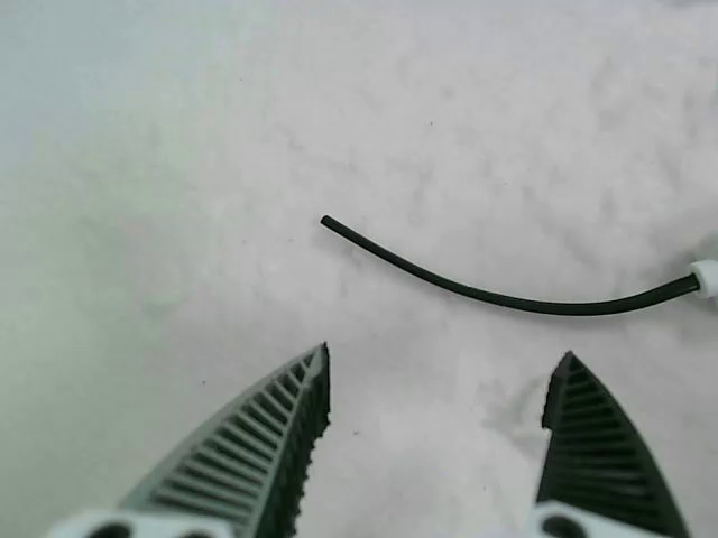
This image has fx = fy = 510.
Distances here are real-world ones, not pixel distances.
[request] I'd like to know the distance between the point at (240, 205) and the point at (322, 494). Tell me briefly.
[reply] approx 4.3 in
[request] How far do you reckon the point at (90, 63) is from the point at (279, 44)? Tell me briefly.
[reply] Close to 3.4 in.
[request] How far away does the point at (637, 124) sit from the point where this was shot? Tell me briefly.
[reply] Close to 7.0 in.
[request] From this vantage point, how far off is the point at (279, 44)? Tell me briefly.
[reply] Maybe 8.2 in.
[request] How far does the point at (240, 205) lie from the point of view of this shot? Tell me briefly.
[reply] The depth is 7.7 in.
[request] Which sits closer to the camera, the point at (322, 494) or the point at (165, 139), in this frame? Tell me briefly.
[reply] I'd say the point at (322, 494).
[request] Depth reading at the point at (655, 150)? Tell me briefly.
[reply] That's 6.9 in.
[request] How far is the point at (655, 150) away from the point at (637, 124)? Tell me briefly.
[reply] Close to 0.4 in.
